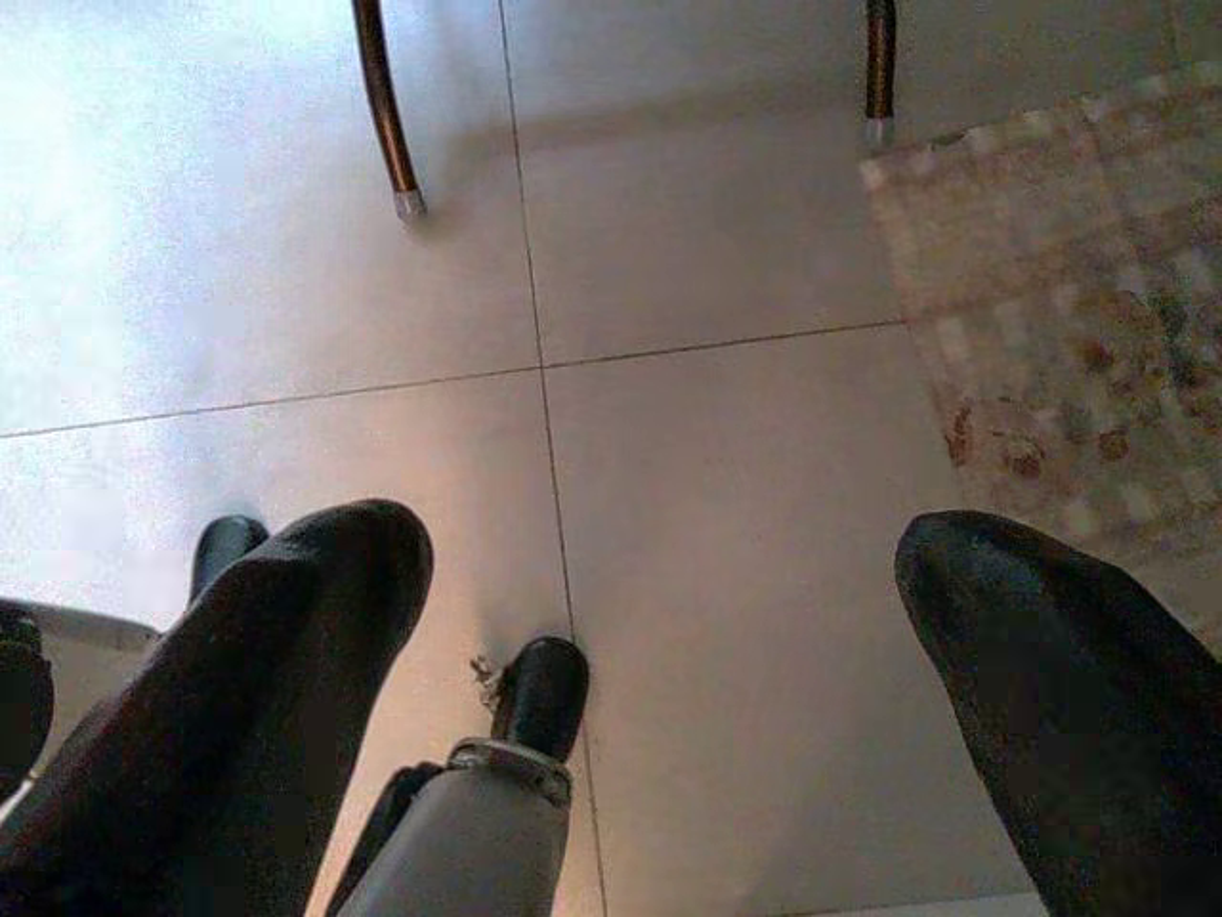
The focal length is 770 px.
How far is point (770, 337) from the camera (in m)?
0.678
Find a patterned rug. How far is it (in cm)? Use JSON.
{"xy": [1054, 237], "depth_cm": 68.2}
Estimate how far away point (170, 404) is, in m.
0.688
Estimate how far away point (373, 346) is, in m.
0.683
